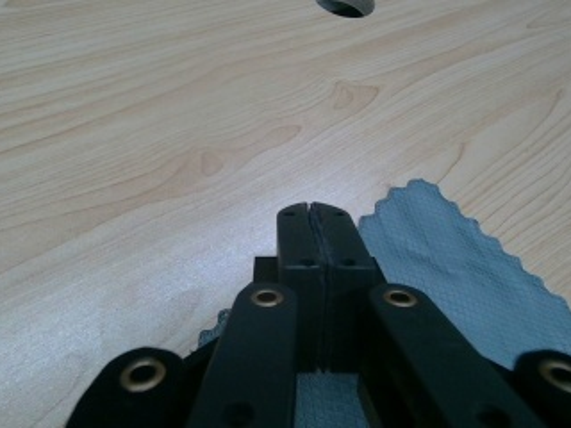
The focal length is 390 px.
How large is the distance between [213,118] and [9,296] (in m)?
0.130

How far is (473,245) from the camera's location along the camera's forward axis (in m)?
0.204

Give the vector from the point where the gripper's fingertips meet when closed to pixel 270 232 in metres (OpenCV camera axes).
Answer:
(-0.013, 0.002, 0.073)

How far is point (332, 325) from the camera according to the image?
8.5cm

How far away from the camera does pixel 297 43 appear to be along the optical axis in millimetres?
262

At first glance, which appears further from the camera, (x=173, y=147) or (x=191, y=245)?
(x=173, y=147)

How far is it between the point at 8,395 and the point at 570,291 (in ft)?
0.834

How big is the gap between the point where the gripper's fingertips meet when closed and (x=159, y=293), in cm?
8.2

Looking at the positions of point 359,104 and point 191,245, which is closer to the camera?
point 191,245

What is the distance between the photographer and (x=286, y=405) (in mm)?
51

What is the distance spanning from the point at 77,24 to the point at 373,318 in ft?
0.846

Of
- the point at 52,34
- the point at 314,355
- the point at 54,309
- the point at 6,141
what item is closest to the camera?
the point at 314,355

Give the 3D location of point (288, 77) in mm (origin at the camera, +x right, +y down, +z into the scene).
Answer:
(2, -86, 242)

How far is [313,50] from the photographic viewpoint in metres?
0.260

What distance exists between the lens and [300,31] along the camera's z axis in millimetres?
269

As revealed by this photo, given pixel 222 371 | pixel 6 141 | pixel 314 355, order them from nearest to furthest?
pixel 222 371, pixel 314 355, pixel 6 141

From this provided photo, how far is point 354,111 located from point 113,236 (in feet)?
0.508

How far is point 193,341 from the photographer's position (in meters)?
0.155

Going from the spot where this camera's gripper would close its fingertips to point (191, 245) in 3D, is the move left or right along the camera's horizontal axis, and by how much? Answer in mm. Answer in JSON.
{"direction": "left", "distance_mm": 49}

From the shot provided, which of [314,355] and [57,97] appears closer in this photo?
[314,355]

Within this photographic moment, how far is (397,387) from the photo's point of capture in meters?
0.063

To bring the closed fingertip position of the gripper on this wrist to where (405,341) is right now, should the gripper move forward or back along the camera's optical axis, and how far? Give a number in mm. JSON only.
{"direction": "back", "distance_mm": 49}

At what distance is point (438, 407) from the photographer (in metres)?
0.050

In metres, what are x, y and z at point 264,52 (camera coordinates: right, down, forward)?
(-0.014, -0.105, 0.251)

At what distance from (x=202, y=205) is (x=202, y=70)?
0.096m

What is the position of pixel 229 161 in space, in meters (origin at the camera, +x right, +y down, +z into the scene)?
(-0.030, -0.028, 0.203)

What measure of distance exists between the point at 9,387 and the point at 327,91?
0.711 ft
